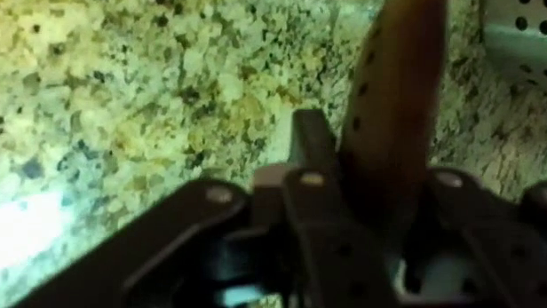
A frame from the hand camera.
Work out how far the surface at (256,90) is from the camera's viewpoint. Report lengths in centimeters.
31.2 cm

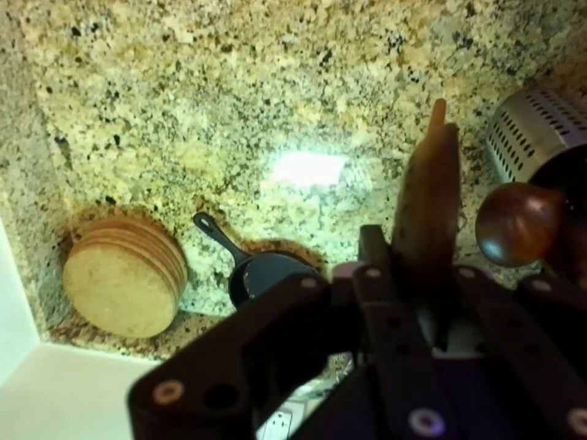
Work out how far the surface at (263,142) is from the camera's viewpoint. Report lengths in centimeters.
62.0 cm

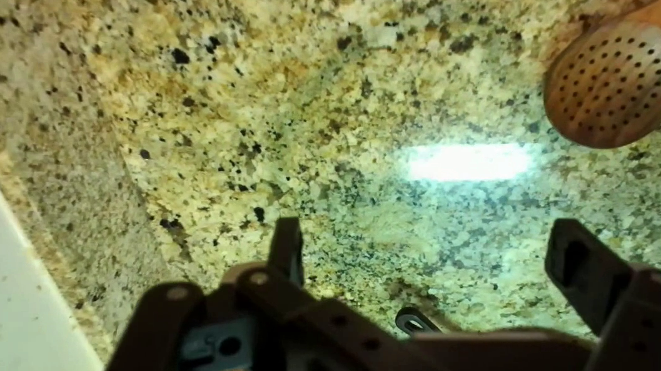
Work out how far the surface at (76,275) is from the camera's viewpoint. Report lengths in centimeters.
33.5 cm

